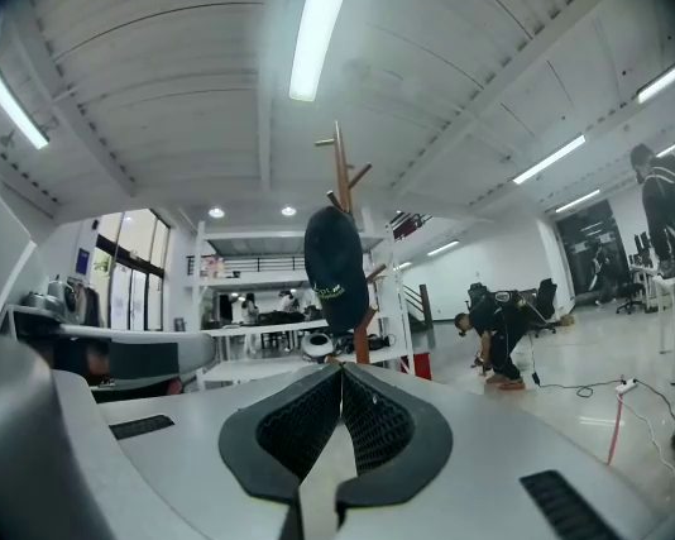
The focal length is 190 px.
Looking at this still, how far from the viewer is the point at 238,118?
1406mm

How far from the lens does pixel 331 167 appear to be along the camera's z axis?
7.623 feet

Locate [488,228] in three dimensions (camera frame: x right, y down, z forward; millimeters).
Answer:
(3672, -1037, 3863)

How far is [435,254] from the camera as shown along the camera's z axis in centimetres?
545.6

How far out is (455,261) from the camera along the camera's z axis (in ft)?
15.832

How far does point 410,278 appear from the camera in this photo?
251.32 inches

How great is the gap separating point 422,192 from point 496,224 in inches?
93.70

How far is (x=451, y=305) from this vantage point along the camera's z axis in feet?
16.430

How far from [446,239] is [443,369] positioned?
147.20 inches

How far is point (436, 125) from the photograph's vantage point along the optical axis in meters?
1.679

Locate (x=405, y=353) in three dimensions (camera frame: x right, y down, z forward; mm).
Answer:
(691, 853, 1784)

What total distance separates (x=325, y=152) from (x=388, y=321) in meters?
2.193

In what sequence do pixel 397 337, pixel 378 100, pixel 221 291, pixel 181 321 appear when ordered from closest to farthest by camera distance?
pixel 378 100, pixel 221 291, pixel 397 337, pixel 181 321

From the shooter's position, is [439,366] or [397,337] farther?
[439,366]

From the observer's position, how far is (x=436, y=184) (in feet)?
9.068

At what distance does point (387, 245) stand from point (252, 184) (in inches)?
75.70

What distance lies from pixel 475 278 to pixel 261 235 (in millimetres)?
5069

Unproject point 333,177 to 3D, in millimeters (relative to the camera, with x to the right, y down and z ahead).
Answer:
(-63, -1295, 2521)

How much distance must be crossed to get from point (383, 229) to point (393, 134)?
4.186ft

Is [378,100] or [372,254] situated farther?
[372,254]

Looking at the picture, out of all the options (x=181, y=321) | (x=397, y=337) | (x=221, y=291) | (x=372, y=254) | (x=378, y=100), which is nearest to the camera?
(x=378, y=100)

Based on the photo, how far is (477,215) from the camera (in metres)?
3.505
